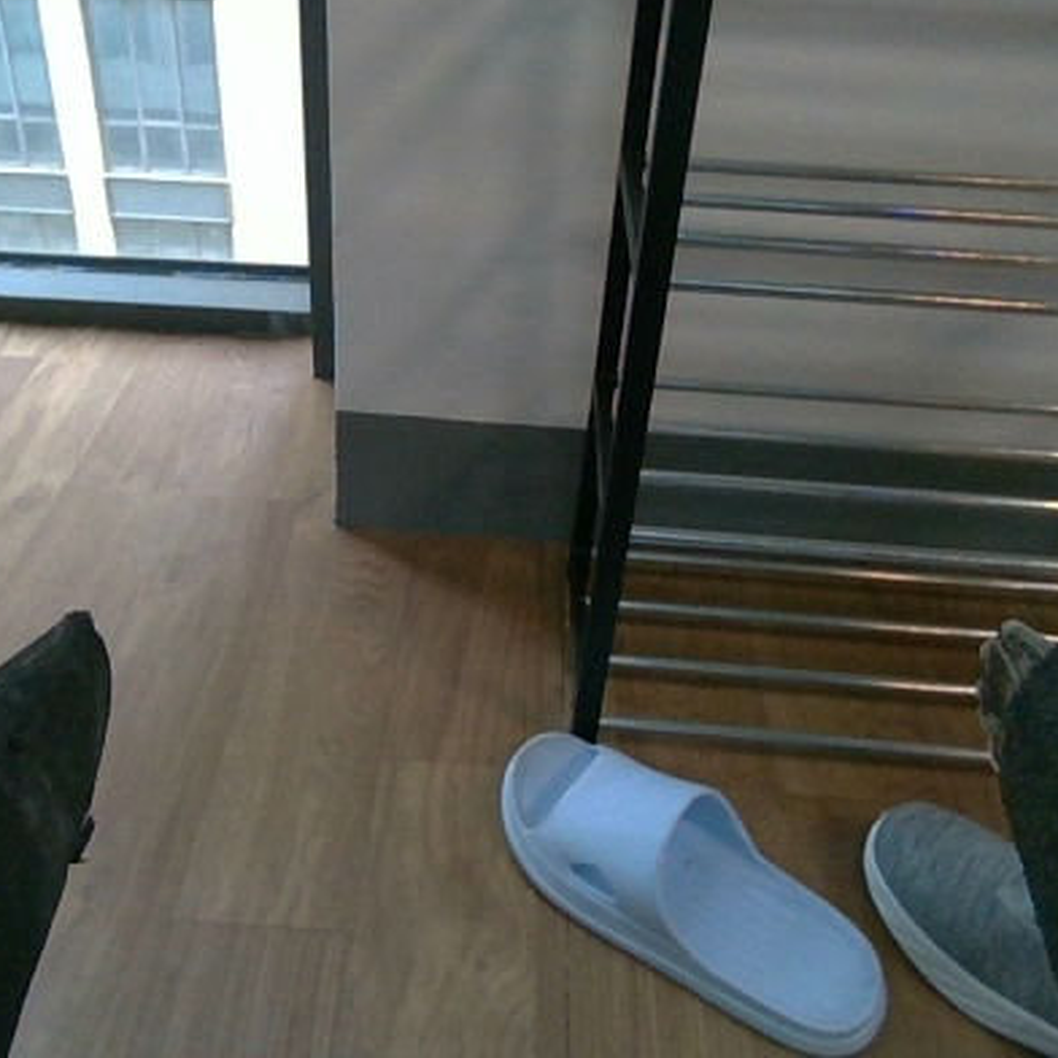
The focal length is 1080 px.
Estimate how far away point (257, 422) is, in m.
1.059
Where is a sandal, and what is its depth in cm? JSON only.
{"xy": [689, 889], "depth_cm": 59.4}
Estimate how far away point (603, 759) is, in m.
0.639
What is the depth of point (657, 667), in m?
0.770
